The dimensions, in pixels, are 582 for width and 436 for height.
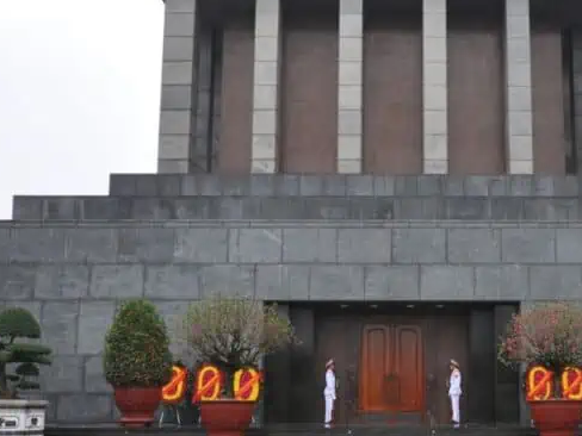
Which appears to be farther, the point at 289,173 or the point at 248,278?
the point at 289,173

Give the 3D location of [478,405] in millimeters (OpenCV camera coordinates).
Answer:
(4512, 4527, 27246)

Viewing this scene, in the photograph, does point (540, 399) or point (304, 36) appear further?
point (304, 36)

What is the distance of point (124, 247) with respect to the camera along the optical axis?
1118 inches

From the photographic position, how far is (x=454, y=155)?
116 feet

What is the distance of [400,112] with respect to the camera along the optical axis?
3583cm

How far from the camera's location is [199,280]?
2796cm

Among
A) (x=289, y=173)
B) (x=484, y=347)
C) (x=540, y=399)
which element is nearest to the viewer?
(x=540, y=399)

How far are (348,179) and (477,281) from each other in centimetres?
571

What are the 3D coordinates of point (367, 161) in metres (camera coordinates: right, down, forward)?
(2.38, -1.76, 35.32)

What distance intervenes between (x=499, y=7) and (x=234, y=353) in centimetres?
1779

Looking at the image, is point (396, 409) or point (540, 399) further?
point (396, 409)

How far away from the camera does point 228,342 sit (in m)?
22.8

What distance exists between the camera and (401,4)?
3587 centimetres

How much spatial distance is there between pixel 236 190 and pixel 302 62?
6892 millimetres

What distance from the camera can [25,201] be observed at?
99.4ft

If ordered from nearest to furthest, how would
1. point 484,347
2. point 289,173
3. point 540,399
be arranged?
point 540,399 < point 484,347 < point 289,173

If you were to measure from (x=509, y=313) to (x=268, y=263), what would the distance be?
5.96 m

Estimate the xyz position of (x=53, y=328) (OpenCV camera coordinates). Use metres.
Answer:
(-5.59, 2.60, 27.80)

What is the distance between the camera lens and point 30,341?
2780 centimetres

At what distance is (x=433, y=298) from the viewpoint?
89.5 feet

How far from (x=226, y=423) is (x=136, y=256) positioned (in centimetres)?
764

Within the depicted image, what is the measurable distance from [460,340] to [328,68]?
1173cm
